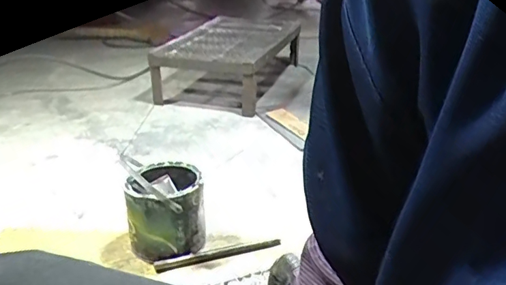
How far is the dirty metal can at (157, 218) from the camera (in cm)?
104.0
